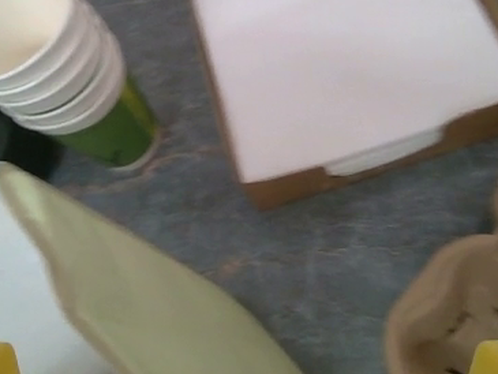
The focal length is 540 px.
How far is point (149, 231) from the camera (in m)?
0.434
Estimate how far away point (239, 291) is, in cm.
39.6
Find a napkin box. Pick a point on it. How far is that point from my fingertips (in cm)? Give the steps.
Where the fingertips would meet: at (243, 365), depth ≈ 9.3 cm
Napkin box: at (352, 48), depth ≈ 39.6 cm
Ahead = object depth - fingertip depth = 39.6 - 9.3 = 30.3 cm
Right of the fingertips ≈ 8.2 cm
Down from the fingertips ≈ -12.1 cm
Total distance = sqrt(ahead^2 + right^2 + down^2) = sqrt(30.3^2 + 8.2^2 + (-12.1)^2) = 33.6 cm
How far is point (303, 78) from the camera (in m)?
0.396
